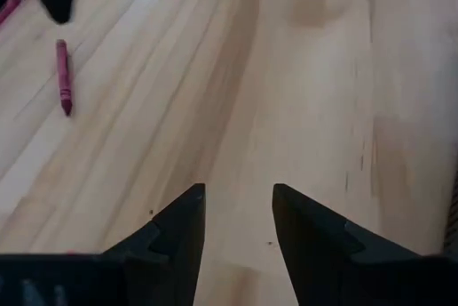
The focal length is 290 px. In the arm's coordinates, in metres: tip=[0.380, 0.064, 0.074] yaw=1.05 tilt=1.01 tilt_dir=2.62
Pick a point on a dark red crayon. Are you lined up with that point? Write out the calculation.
Dark red crayon: pixel (62, 75)
Spot straight below the gripper: (237, 260)
Offset right in the picture ~ -0.146 m
Offset up in the picture ~ 0.150 m
Picture right, in the arm's axes = (cos(yaw), sin(yaw)) = (cos(1.05), sin(1.05)) = (0.498, 0.867)
Picture up, in the arm's axes = (-sin(yaw), cos(yaw)) = (-0.867, 0.498)
Move = offset right * picture right + offset up * picture up = -0.146 * (0.498, 0.867) + 0.150 * (-0.867, 0.498) = (-0.203, -0.052) m
Target = tip + move = (0.380, 0.064) + (-0.203, -0.052) = (0.177, 0.012) m
Distance to move = sqrt((-0.203)**2 + (-0.052)**2) = 0.210 m
Lined up (within 0.02 m)? 0.210 >= 0.02, so no
